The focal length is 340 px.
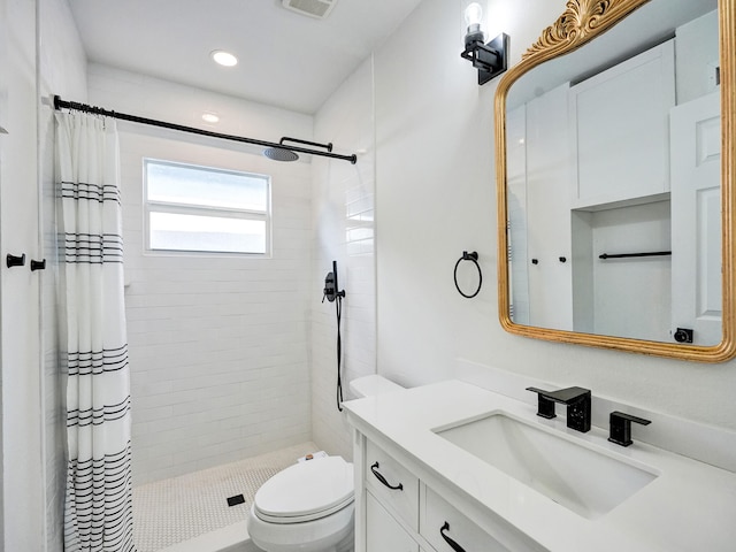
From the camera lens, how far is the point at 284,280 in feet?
9.18

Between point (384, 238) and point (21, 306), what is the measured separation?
1516mm

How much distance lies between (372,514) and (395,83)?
1.97m

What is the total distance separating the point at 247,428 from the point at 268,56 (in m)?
2.57

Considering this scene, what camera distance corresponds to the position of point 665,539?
550 millimetres

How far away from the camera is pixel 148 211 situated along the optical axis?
7.75 feet

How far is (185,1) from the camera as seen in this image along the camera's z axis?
5.52 feet

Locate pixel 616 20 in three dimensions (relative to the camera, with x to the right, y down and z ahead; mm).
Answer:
(691, -710, 955)

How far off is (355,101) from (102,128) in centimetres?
141

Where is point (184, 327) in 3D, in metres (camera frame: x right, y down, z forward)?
(-1.29, 0.36, 2.42)

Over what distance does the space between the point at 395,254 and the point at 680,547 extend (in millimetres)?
1496

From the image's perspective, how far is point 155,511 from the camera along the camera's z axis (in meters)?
2.05

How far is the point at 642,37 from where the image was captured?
0.91 meters

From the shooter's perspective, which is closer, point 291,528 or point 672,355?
point 672,355

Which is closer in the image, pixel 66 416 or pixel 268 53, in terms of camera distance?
pixel 66 416

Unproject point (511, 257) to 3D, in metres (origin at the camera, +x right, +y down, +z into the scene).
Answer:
(0.52, -0.07, 1.25)

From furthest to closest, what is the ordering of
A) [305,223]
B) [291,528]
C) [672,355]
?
[305,223], [291,528], [672,355]

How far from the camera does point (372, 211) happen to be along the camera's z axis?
6.81 ft

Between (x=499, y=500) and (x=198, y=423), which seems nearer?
(x=499, y=500)

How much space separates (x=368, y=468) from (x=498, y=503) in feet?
1.76

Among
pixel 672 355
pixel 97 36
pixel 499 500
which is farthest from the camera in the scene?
pixel 97 36

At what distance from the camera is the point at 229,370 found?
257 cm

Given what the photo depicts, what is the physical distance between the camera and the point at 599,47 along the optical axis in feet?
3.28
